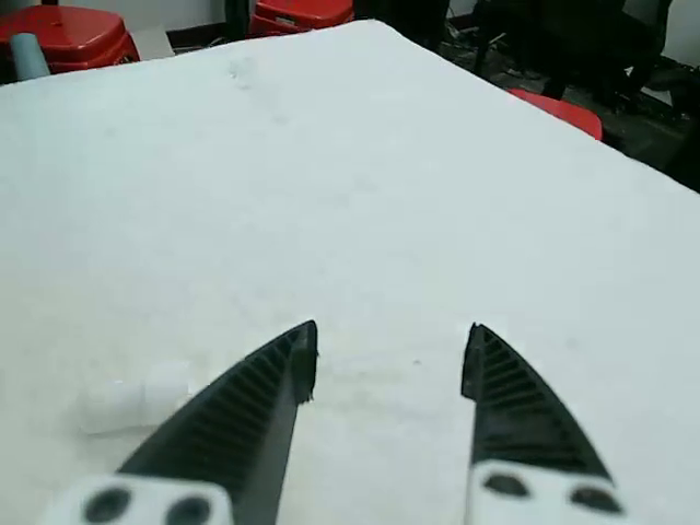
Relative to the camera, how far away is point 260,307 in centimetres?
28.9

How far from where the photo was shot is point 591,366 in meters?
0.284

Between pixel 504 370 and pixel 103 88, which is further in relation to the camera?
pixel 103 88

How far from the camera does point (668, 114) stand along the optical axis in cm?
190.0

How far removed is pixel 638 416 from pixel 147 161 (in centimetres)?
37.3

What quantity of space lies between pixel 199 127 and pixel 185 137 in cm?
1.9

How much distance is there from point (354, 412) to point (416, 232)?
0.153m

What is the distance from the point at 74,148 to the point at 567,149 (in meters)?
0.420

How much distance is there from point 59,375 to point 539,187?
14.17 inches

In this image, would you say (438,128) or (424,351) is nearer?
(424,351)

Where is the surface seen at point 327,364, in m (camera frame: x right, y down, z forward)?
(-0.017, 0.055, 0.266)

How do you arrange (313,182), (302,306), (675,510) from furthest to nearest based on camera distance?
1. (313,182)
2. (302,306)
3. (675,510)

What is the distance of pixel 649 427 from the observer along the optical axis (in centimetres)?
26.0

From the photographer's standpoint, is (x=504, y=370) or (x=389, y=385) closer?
(x=504, y=370)

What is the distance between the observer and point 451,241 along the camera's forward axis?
0.351 m

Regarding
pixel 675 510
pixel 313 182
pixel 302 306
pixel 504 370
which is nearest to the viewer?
pixel 504 370

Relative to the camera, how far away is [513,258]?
1.125 feet

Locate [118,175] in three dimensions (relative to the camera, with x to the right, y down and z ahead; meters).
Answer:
(-0.179, -0.065, 0.369)

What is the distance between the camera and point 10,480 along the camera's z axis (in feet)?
0.686

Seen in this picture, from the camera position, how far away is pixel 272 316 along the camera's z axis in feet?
0.939

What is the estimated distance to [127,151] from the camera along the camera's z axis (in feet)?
1.282

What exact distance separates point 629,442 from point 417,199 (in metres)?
0.215

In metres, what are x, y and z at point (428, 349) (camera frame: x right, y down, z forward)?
(0.039, 0.050, 0.282)
